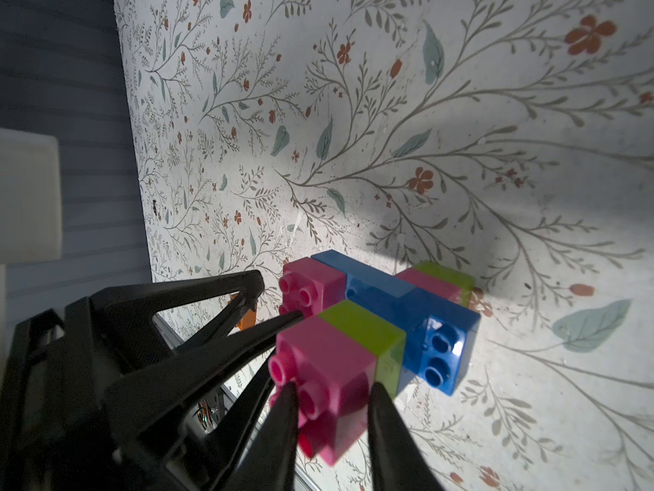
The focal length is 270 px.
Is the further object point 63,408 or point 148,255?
point 148,255

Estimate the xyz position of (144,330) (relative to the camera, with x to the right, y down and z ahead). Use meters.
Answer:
(-0.089, 0.039, 0.138)

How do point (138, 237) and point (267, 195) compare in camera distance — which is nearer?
point (267, 195)

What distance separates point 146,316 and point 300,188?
6.16 inches

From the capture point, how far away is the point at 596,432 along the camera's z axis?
0.130m

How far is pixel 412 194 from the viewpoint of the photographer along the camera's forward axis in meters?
0.178

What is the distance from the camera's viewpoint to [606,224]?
115 mm

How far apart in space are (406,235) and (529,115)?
3.50 inches

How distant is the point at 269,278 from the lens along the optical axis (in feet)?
1.038

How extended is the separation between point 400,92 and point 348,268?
0.361 ft

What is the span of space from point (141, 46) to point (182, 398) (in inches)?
24.29

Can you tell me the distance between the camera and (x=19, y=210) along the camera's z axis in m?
0.071

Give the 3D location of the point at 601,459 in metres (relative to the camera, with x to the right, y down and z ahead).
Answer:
(0.134, 0.097, 0.130)

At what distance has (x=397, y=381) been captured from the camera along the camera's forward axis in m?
0.111

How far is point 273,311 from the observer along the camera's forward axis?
0.322 m

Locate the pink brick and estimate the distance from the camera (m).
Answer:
(330, 361), 0.089 m

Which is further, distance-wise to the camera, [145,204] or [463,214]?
[145,204]

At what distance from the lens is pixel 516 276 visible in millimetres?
143
